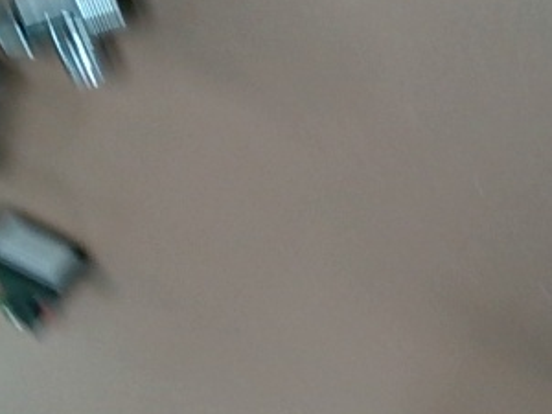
Q: In this picture, how far from the camera is point (15, 286) (centimetres)? Roughly is fine.
A: 36 cm
Q: I'd like the distance from the camera to point (460, 146). In centimetres, please. Roughly is fine.
A: 30 cm
Q: What's the camera depth reading for point (289, 225) (centimetres)? Roughly is fine.
A: 34 cm
Q: How far is point (449, 203) from me, looking through this camera (centimetres)? Roughly is fine.
A: 31 cm
Q: Which has the larger depth value, point (115, 157) or point (17, 356)?
A: point (17, 356)
Q: What distance is point (172, 177) from the camera at (centimetres)? Roughly is fine.
A: 34 cm
